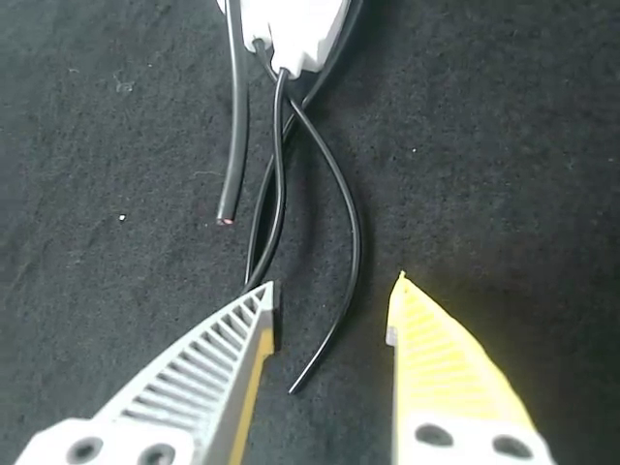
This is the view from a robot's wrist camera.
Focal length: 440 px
Is the spot at column 424, row 112 nearer the camera than the spot at column 224, row 199 is?
Answer:
Nope.
what depth is the spot at column 408, row 151 at
Answer in a sentence.
Answer:
The spot at column 408, row 151 sits 14.5 centimetres from the camera.
Give me the range from the camera to the spot at column 608, row 120. Answer in a sentence.
Answer:
Relative to the camera, the spot at column 608, row 120 sits at a depth of 13.0 centimetres.
How far apart are the spot at column 224, row 199 and the spot at column 424, row 112 in real space, point to point? Answer in a sentence.
Answer:
The distance of the spot at column 224, row 199 from the spot at column 424, row 112 is about 7.3 centimetres.
Which is further into the scene, the spot at column 438, row 401 or the spot at column 31, row 32? Answer in a sentence.
Answer:
Given the spot at column 438, row 401 and the spot at column 31, row 32, the farther one from the lens is the spot at column 31, row 32.
How far off is the spot at column 410, row 386 from whoever took this picture? Answer in a sentence.
Answer:
The scene depth at the spot at column 410, row 386 is 9.7 centimetres.
